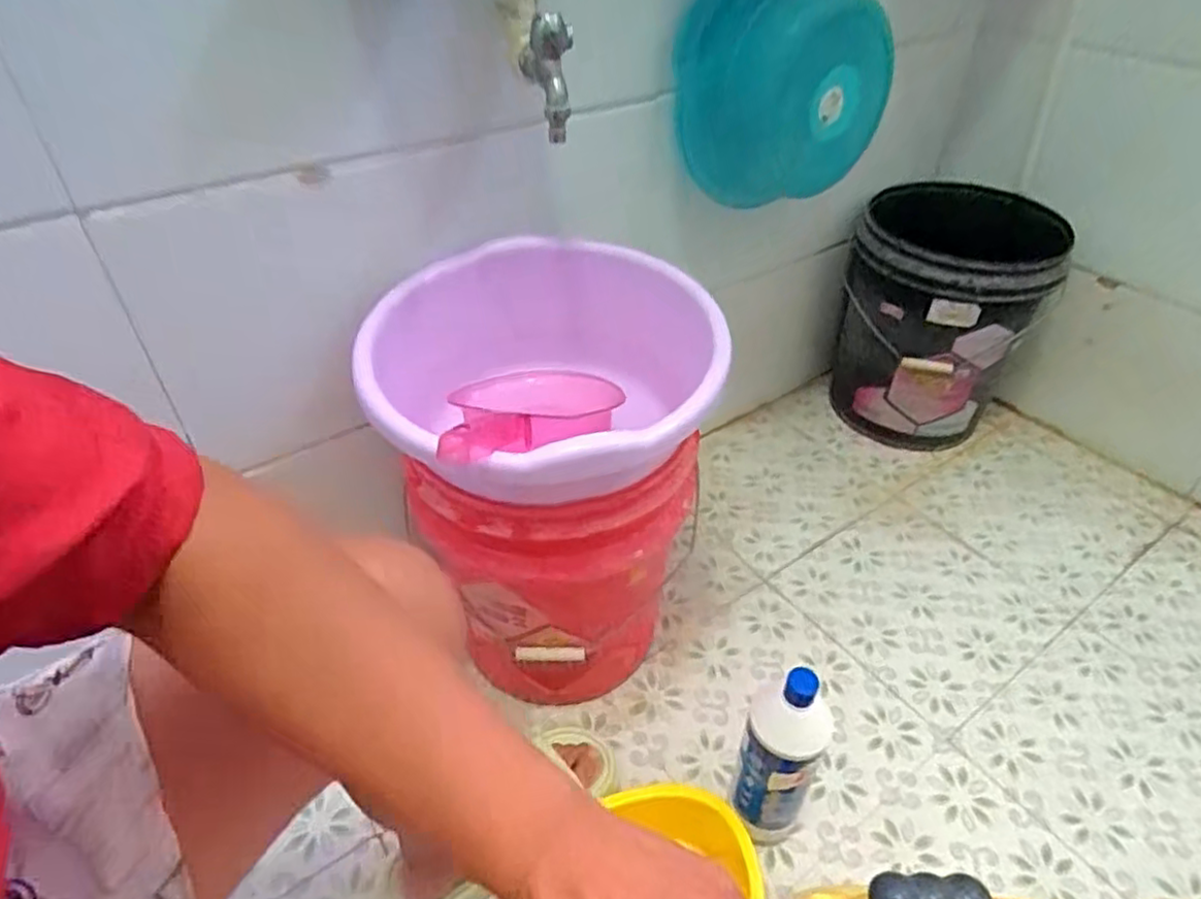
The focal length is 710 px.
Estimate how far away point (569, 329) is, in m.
0.631
